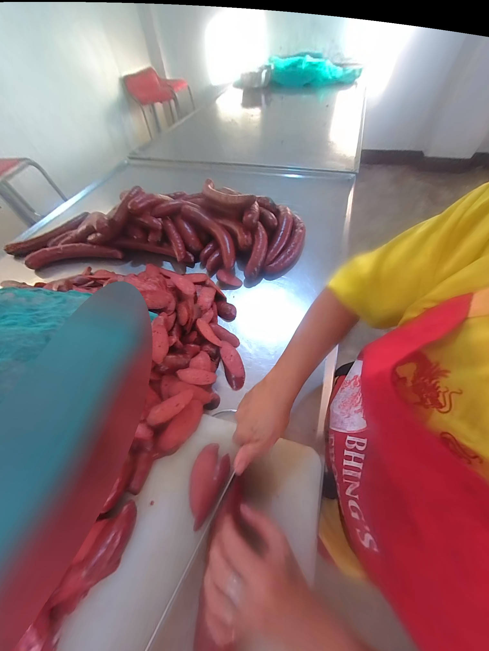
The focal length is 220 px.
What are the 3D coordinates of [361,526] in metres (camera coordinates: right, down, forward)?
(0.107, 0.184, 0.200)

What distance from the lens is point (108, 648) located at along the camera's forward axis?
0.239m

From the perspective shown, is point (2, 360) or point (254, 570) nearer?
point (254, 570)

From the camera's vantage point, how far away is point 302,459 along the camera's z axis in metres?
0.338

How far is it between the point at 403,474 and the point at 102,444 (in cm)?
36.4

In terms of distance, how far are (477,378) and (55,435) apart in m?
0.449

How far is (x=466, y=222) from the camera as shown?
0.186 m

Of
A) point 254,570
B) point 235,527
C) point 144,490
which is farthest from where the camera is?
point 144,490

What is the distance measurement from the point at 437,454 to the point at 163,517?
34.1 centimetres

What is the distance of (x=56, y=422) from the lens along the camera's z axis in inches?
11.79

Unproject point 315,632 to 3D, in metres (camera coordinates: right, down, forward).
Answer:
(0.069, 0.299, 0.213)

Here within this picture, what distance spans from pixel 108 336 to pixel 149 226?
0.413m

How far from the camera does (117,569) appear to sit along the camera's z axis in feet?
0.919

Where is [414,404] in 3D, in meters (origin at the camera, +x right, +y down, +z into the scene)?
(0.141, 0.065, 0.181)

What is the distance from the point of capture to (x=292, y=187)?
3.319 feet

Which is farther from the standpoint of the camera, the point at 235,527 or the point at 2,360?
the point at 2,360

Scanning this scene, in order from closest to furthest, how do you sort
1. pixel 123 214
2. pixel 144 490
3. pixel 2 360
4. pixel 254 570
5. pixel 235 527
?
pixel 254 570
pixel 235 527
pixel 2 360
pixel 144 490
pixel 123 214

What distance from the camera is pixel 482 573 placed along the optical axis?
4.72 inches

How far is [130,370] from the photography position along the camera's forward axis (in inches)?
14.67

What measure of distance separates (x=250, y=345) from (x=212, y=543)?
310mm

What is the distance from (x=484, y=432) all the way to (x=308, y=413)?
1.016 ft

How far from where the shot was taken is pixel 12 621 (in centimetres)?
23.6

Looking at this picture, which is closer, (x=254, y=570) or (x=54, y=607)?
(x=254, y=570)
